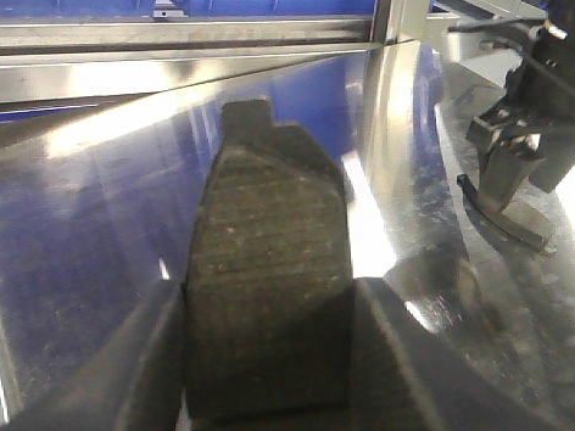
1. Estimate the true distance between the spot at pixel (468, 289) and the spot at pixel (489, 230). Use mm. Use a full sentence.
The distance separating the spot at pixel (468, 289) and the spot at pixel (489, 230) is roughly 78mm.
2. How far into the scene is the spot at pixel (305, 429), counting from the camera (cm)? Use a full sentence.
Along the camera's viewing axis, the spot at pixel (305, 429) is 12.0cm out.
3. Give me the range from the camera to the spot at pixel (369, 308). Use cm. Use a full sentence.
The spot at pixel (369, 308) sits 10.3cm from the camera.
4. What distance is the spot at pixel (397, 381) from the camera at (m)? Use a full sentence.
In camera coordinates, the spot at pixel (397, 381) has a depth of 0.084m.
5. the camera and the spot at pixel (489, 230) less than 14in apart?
no
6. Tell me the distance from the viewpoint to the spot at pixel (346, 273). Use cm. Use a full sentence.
From where the picture was taken, the spot at pixel (346, 273) is about 11.4cm away.
